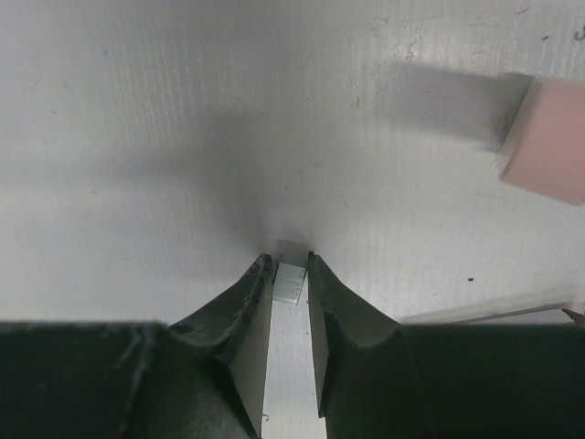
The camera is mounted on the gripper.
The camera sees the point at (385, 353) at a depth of 4.1 cm.
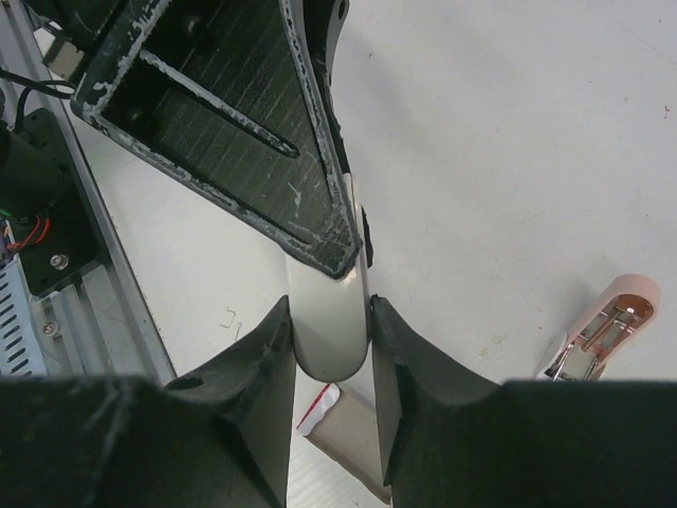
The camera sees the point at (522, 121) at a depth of 31.9 cm.
